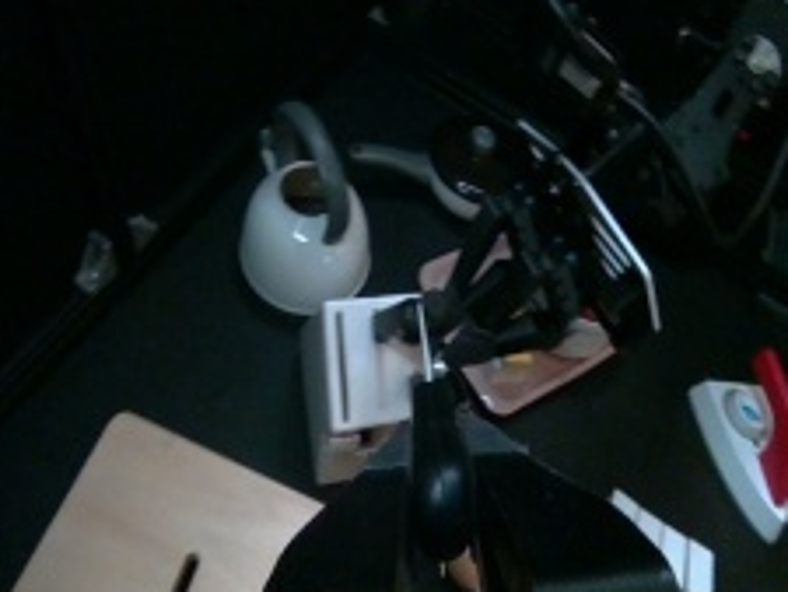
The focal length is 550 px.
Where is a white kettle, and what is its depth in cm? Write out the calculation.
Pixel: (302, 239)
Endpoints: (255, 195), (366, 227)
Size in the image = sqrt((366 - 255)^2 + (227 - 195)^2) = 116 px
Physical size: about 10.1 cm
Distance = focal length * physical size / size in the image = 550 * 10.1 / 116 = 47.9 cm
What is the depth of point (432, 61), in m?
0.714
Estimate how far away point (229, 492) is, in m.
0.303
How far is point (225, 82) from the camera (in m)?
0.530
